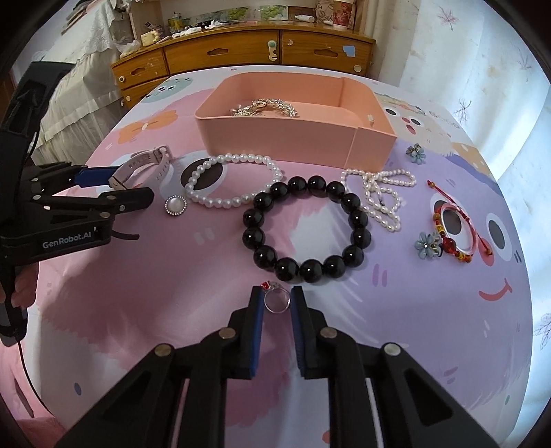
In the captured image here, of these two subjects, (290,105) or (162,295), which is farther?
(290,105)

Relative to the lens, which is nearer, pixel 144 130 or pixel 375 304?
pixel 375 304

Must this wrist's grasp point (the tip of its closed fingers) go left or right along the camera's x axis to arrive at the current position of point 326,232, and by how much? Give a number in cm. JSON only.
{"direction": "right", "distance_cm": 3.6}

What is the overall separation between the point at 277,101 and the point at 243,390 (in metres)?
0.287

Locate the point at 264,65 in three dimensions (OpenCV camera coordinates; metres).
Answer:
(-0.025, -0.359, 0.334)

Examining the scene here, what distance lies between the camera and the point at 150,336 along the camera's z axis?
116mm

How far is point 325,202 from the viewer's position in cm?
16.4

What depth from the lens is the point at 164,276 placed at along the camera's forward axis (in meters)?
0.136

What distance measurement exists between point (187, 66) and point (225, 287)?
956mm

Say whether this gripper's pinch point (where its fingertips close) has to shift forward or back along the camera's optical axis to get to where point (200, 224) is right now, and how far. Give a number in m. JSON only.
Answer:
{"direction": "forward", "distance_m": 0.026}

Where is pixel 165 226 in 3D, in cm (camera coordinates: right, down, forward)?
(-9.1, -0.9, 15.5)

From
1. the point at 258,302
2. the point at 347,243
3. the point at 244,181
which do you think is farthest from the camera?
the point at 244,181

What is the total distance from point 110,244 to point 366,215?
0.217 metres

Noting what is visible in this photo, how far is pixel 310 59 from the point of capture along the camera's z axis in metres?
0.573

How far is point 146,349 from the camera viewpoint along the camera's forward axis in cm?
11.1

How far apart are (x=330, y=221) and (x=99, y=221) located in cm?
15.9

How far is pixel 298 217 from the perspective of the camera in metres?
0.157

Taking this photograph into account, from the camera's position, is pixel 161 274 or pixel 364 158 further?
pixel 364 158

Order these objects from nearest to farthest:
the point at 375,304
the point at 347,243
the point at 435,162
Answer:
1. the point at 375,304
2. the point at 347,243
3. the point at 435,162

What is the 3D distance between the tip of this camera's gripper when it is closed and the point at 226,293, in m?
0.034

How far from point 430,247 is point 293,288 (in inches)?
4.53

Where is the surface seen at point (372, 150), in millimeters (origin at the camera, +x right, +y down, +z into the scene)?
(81, -74, 154)

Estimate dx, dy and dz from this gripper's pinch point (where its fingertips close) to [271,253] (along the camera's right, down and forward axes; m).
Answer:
(-0.004, -0.026, 0.003)

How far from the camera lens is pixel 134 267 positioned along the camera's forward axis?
13.9cm

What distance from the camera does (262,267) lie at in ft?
0.438

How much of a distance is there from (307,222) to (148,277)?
0.128 metres

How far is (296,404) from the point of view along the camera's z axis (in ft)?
0.323
